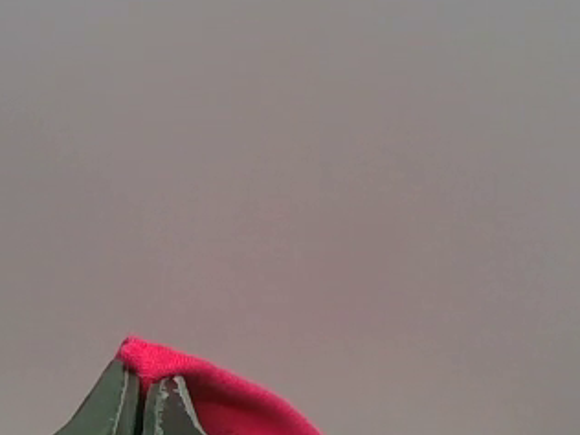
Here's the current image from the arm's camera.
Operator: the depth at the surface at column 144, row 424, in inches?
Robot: I'd estimate 4.2 in.
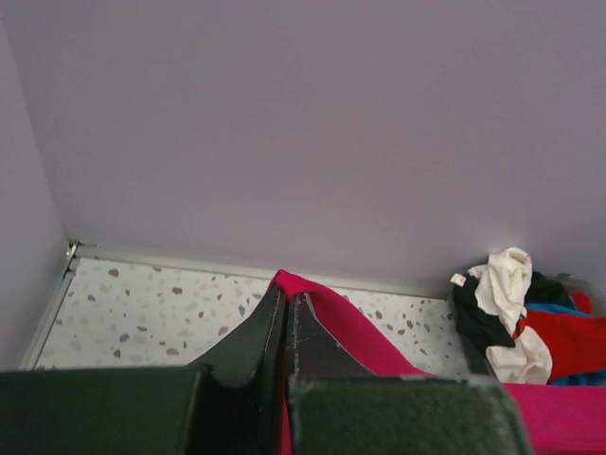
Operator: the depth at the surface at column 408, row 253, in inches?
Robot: I'd estimate 30.2 in.
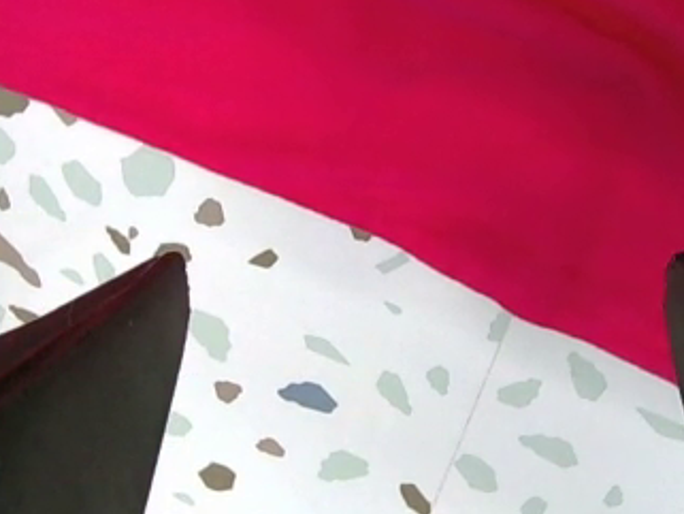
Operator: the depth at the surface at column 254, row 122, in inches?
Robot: I'd estimate 8.9 in.
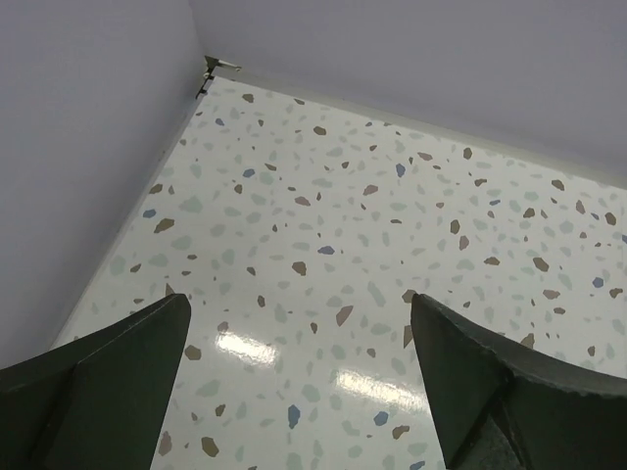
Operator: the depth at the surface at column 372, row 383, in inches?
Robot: I'd estimate 15.7 in.
